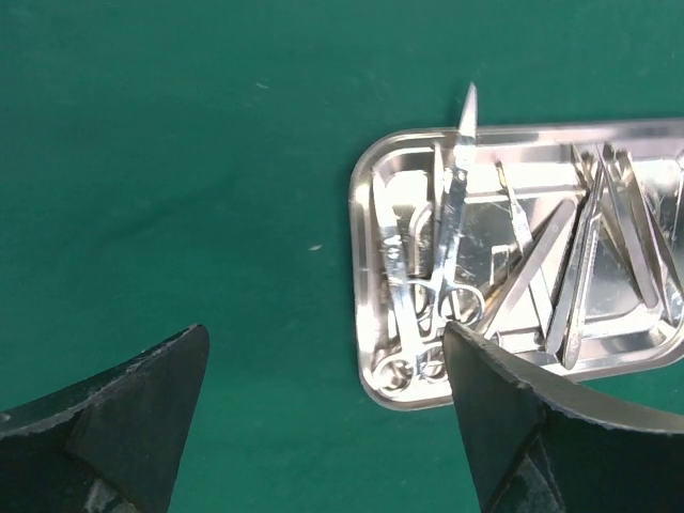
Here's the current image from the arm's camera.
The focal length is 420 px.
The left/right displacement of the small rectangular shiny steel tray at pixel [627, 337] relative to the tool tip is 203 millimeters to the right.
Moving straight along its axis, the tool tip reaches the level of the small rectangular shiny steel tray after 69 millimeters.
